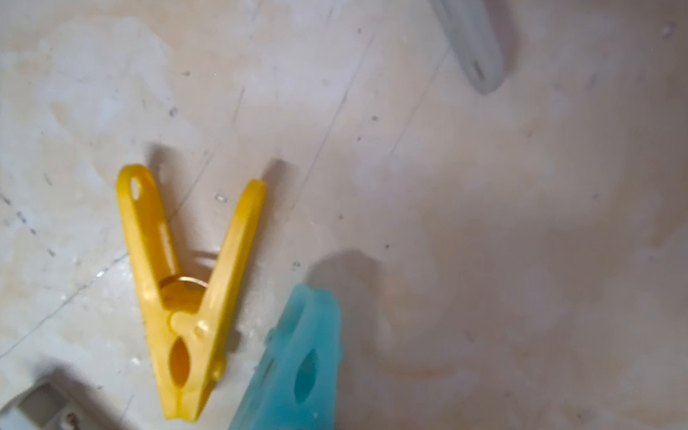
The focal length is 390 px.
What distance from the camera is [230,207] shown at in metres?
0.091

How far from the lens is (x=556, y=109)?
86 mm

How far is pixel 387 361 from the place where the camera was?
0.096 m

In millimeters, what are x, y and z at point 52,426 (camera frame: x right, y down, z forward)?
(-75, 51, 91)

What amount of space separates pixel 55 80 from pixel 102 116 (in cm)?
1.3

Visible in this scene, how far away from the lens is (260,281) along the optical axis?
0.093 meters

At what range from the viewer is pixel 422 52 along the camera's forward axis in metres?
0.085

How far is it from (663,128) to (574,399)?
0.198ft

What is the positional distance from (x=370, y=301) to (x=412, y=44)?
0.175ft

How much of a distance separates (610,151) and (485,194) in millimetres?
26

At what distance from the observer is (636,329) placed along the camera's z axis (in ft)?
0.308

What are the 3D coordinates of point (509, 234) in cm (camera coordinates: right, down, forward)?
(3.7, 0.5, 9.1)

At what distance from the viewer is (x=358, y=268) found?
92 millimetres

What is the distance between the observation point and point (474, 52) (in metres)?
0.084

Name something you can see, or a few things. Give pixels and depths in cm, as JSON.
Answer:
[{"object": "yellow pin", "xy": [187, 313], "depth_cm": 8.2}, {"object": "teal pin", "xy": [286, 378], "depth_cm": 8.1}]
